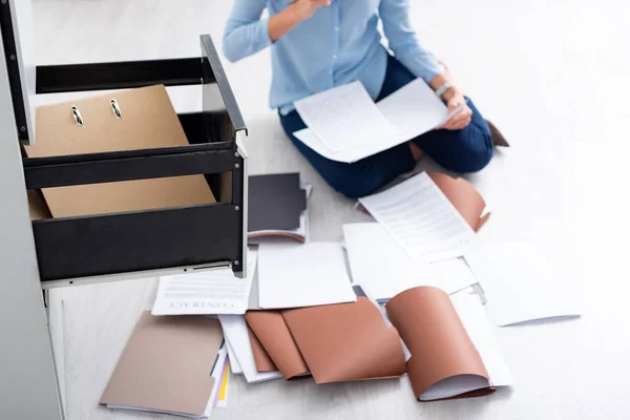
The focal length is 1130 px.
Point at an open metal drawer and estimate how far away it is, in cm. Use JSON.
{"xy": [149, 226], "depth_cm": 198.8}
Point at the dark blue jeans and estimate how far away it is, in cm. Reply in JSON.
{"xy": [400, 158], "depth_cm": 291.8}
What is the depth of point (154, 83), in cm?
225.6
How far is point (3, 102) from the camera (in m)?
1.788
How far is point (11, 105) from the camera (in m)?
1.794
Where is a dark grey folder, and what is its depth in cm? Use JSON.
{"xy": [275, 202], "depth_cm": 276.7}
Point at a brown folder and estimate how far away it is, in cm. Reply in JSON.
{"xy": [114, 135], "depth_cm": 215.8}
